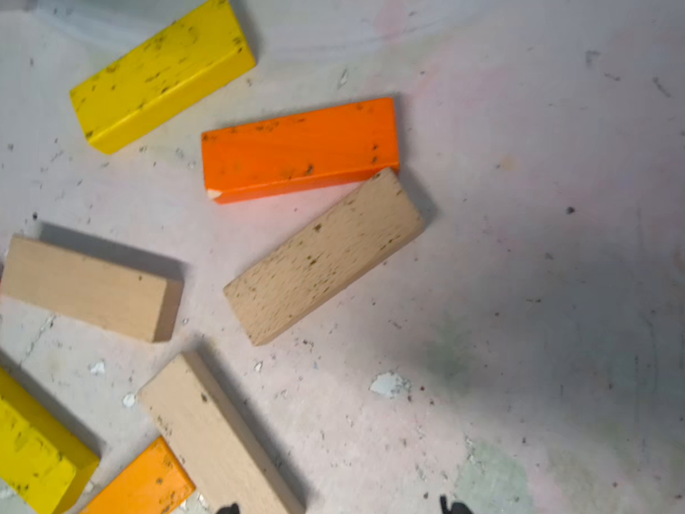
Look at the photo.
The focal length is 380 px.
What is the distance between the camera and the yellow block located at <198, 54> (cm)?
I'd estimate 18.2cm.
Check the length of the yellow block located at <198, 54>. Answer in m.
close to 0.091m
